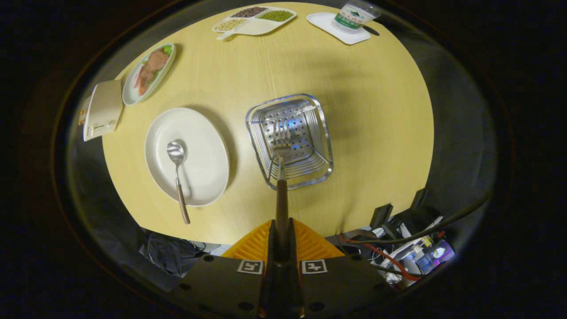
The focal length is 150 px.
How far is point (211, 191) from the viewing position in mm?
245

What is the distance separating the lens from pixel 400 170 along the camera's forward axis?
0.903 ft

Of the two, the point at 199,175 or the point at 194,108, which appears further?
the point at 199,175

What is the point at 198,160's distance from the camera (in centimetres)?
23.5

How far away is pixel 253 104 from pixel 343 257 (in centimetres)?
25.1

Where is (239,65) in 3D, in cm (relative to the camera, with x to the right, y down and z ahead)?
(-8.4, -20.3, 18.8)

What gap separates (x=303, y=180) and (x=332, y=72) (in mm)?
238

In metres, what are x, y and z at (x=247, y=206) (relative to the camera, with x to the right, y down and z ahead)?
(-0.080, 0.095, 0.276)

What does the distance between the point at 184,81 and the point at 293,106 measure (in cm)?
22.9

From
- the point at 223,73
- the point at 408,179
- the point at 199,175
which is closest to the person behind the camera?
the point at 223,73

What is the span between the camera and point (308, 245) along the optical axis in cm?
8.9

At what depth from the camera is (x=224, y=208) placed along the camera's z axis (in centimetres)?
27.6

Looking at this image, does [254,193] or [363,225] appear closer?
[254,193]

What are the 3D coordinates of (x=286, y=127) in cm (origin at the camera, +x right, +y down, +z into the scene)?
(-0.1, -6.8, 22.4)

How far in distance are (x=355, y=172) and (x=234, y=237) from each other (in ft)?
1.103

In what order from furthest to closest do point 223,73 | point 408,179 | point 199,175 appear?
1. point 408,179
2. point 199,175
3. point 223,73

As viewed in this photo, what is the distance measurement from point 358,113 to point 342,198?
0.200m

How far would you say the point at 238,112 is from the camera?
219mm

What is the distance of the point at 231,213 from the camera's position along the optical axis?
281mm

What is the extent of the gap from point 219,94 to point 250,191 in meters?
0.212

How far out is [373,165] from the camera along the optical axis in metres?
0.264

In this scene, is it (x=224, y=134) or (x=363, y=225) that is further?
(x=363, y=225)

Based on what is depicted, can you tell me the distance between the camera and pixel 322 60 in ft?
0.633
